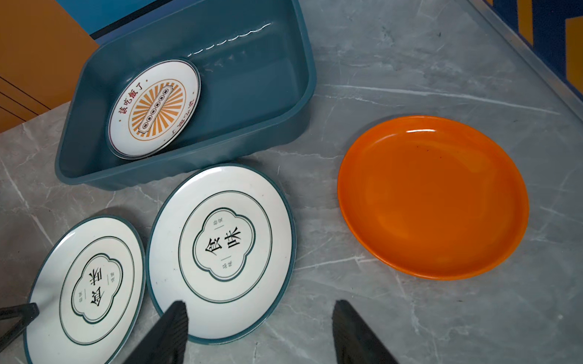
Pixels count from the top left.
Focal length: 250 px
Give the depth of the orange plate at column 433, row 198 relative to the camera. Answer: 258 millimeters
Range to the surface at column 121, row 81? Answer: 404 millimeters
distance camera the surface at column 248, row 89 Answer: 356 millimeters
